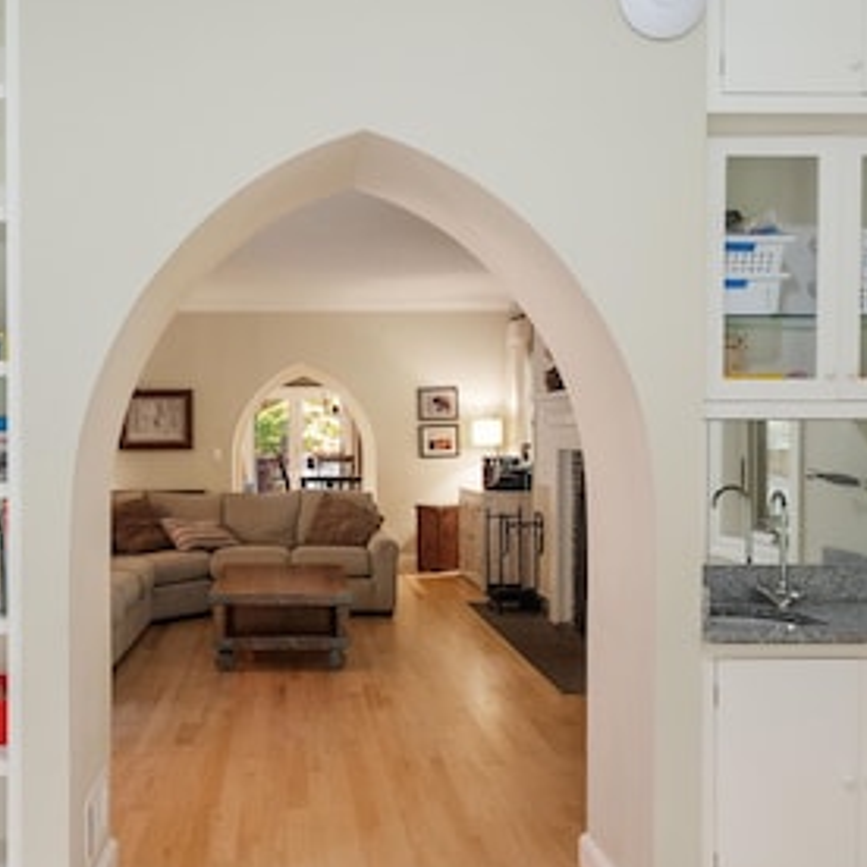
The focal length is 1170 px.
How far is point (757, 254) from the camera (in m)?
3.041
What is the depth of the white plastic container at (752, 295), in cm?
304.3
